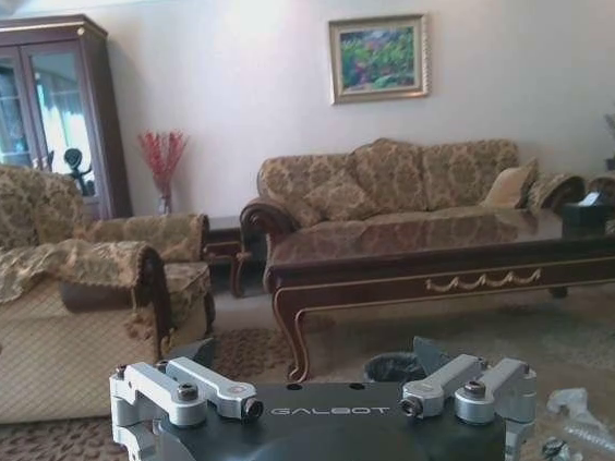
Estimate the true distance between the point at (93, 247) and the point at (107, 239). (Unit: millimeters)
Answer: Around 929 millimeters.
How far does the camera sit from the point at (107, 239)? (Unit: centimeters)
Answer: Around 220.5 centimeters.
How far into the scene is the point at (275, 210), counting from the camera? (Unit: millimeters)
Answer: Around 2801 millimeters.
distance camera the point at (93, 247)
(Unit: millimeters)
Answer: Around 1348 millimeters.
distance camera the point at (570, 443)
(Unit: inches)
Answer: Around 49.1 inches.
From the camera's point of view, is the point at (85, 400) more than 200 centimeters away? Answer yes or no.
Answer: No.
